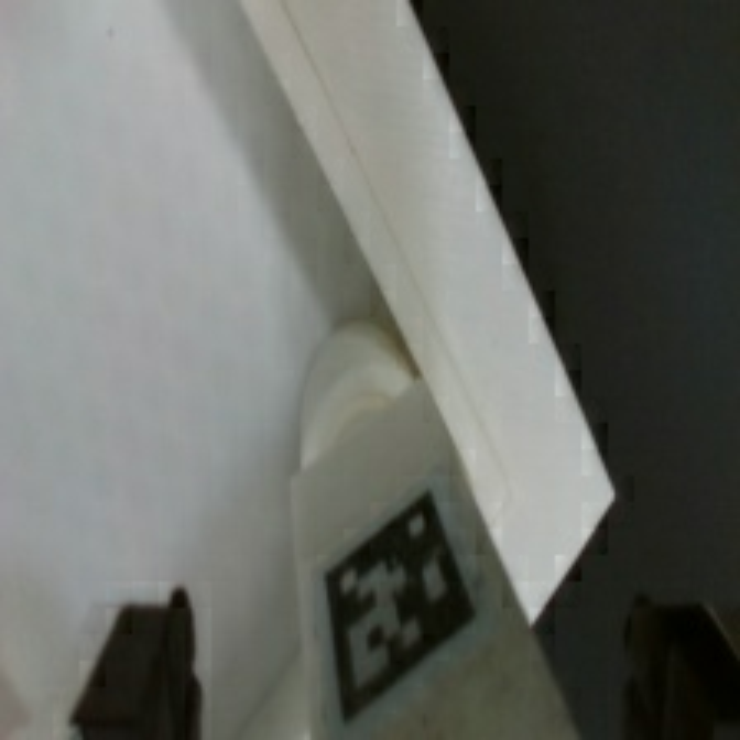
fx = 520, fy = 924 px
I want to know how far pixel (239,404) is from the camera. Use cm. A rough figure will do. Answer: Around 15 centimeters.
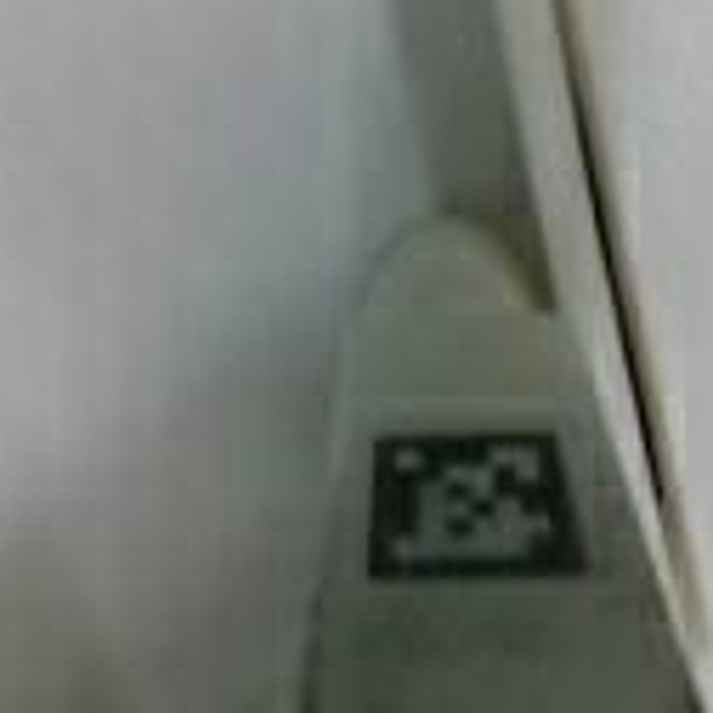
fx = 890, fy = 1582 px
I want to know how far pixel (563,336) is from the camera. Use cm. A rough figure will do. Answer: Around 11 centimeters.
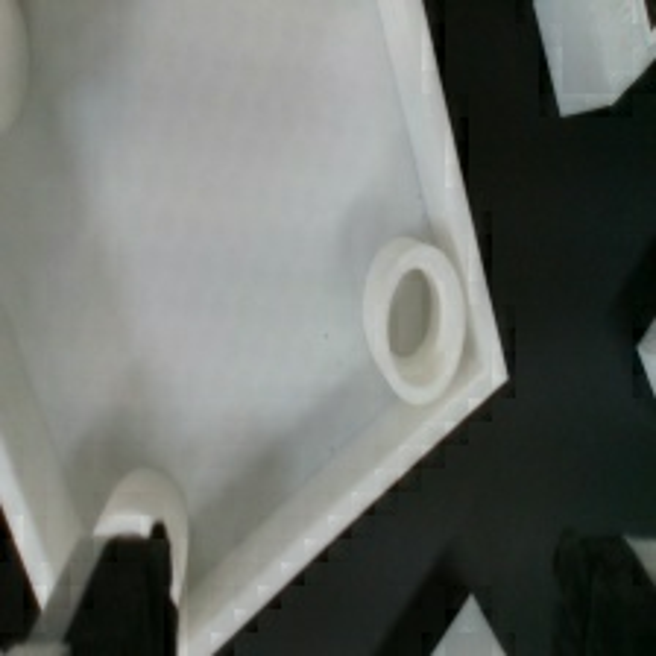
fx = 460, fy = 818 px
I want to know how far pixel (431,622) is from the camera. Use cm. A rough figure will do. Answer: Around 21 centimeters.
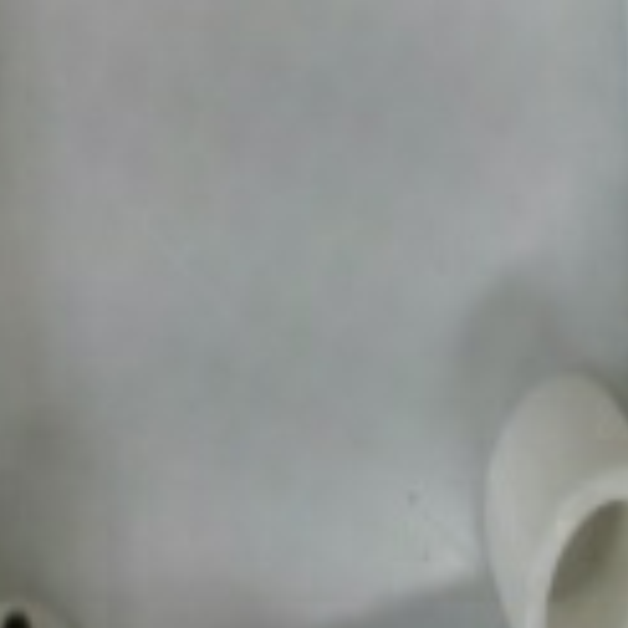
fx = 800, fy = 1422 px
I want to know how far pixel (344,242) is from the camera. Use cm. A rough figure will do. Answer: Around 16 centimeters.
